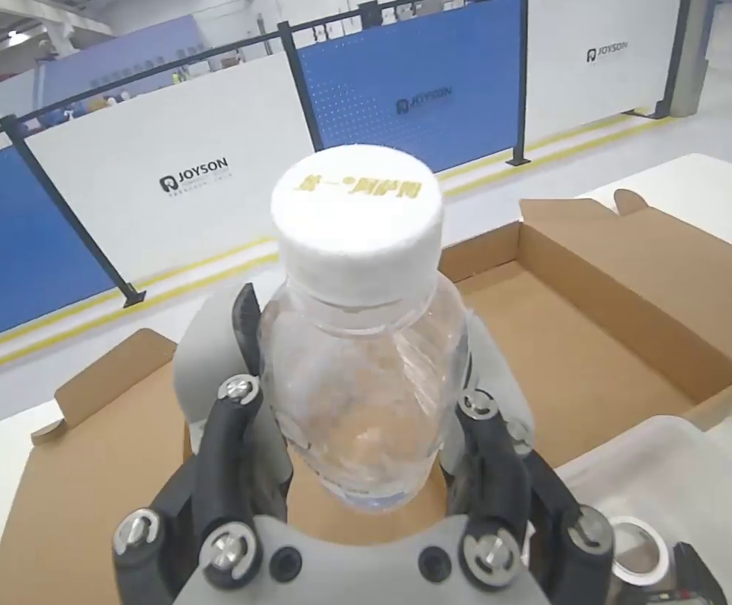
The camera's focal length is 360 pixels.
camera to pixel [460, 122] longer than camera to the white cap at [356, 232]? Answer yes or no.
Yes.

